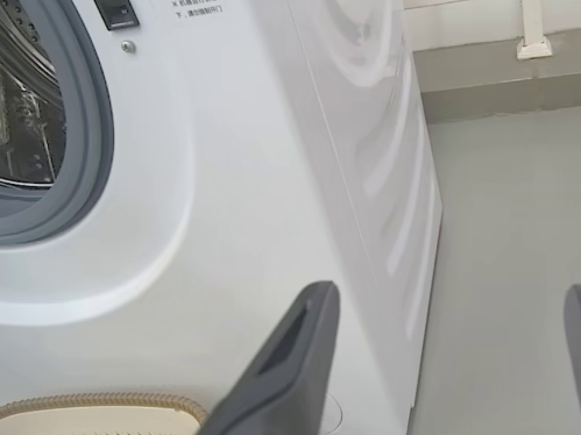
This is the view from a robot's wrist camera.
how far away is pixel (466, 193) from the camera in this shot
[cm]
about 93.8 cm
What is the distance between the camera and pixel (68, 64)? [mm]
about 423 mm
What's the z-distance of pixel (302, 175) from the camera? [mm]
about 402 mm
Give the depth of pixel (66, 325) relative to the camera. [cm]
about 56.8 cm
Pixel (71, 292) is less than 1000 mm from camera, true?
yes
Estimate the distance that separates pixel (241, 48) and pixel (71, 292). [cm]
about 31.0 cm
